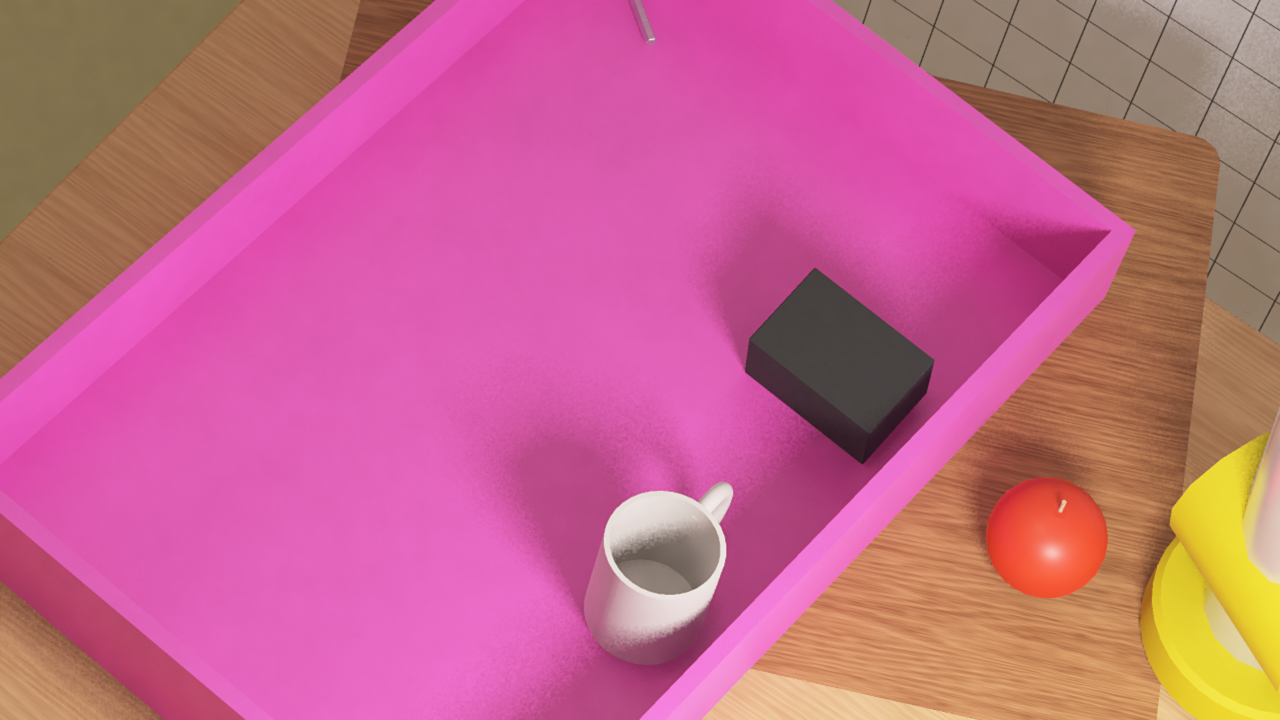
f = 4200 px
Pixel 369,577 — depth? Reply in plain English.
Looks like 2.4 m.
Would you say the box at 838,365 sits under 4 m away from the camera? Return a boolean.
True
Find the depth of the mug at 657,574. Reply in plain English.
It's roughly 2.4 m from the lens.
